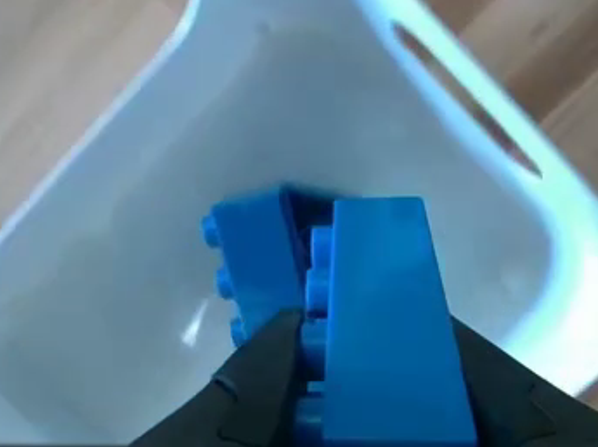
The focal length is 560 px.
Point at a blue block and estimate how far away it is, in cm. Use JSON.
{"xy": [397, 414], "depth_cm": 6.9}
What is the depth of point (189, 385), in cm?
23.0
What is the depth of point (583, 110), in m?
0.204
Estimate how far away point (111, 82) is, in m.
0.209
